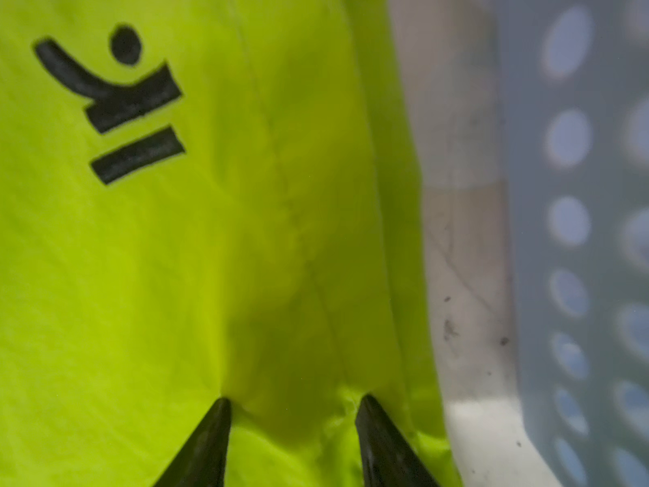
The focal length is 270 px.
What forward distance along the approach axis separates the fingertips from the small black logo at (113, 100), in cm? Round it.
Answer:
2 cm
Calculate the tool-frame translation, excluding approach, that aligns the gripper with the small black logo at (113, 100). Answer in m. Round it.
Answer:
0.05 m left; 0.09 m up
